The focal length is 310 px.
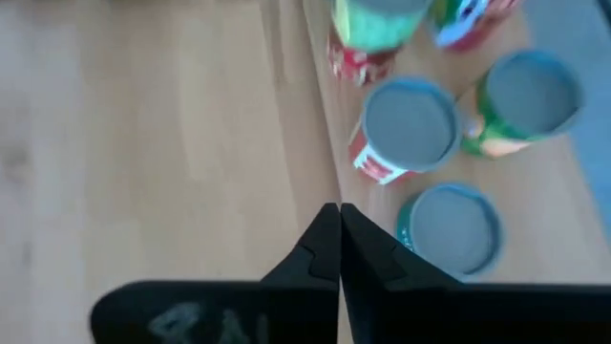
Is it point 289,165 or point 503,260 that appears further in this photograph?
point 289,165

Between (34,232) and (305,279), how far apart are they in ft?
1.073

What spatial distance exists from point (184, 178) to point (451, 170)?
0.772 feet

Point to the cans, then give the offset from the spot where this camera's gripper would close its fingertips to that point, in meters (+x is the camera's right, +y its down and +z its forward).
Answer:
(410, 129), offset (0.059, -0.045, 0.092)

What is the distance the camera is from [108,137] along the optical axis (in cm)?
29.7

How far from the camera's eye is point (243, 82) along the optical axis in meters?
0.314

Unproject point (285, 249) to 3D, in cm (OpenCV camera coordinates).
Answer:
(-1.7, 7.1, 27.7)

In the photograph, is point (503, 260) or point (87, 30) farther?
point (87, 30)

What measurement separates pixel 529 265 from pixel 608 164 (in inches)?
7.83

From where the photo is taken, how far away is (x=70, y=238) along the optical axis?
27.5cm

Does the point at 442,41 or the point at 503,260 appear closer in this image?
the point at 503,260

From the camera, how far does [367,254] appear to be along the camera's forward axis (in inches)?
2.81

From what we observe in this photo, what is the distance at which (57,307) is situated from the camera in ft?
0.858

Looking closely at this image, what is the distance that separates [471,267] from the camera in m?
0.207

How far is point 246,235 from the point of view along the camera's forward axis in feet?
0.915

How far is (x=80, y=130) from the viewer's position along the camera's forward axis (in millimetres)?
299

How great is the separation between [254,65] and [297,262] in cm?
28.7

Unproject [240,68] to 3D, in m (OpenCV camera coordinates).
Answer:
(-0.066, -0.104, 0.318)
